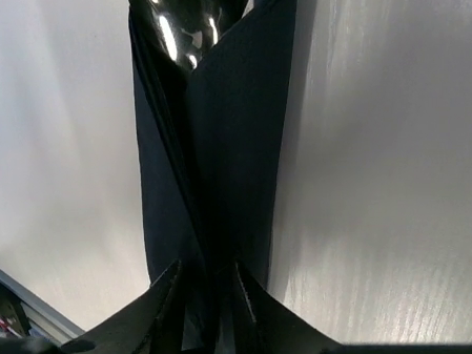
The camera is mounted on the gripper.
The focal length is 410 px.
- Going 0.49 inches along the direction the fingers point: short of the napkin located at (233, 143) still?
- yes
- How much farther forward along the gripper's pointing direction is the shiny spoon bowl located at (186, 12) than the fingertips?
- roughly 5 centimetres
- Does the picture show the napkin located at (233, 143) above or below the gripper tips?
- above
